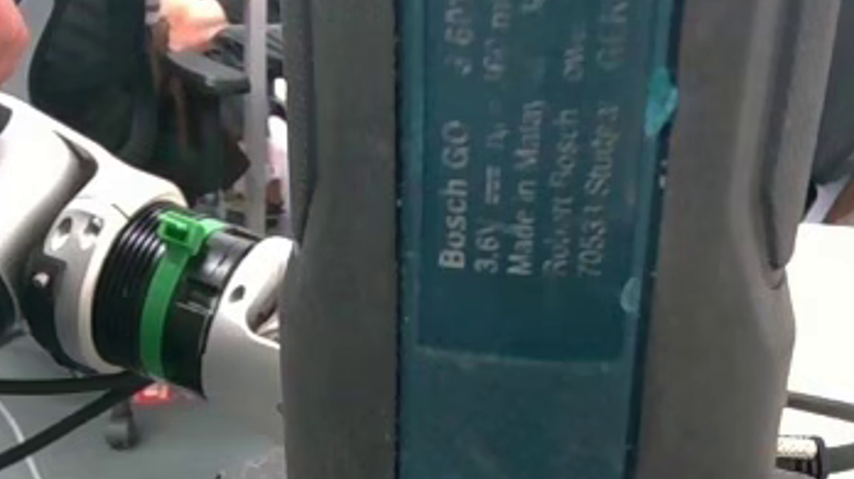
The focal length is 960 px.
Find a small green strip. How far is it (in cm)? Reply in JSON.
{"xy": [185, 234], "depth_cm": 28.1}
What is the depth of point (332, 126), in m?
0.06
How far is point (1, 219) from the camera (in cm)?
28.2
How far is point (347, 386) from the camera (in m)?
0.07
